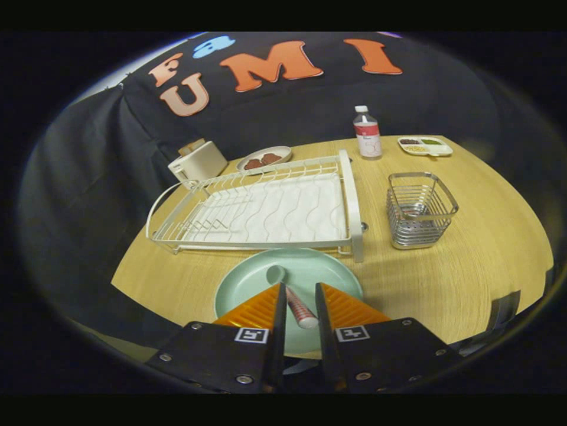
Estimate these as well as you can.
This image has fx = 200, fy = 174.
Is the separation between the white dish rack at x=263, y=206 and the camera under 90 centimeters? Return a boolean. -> true
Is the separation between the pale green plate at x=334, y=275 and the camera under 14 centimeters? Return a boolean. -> false
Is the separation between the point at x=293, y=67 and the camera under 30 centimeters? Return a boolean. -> false
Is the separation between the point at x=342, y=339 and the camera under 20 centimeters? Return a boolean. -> true
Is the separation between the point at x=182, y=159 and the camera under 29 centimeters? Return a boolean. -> false
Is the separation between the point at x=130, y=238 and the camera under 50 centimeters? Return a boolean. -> false
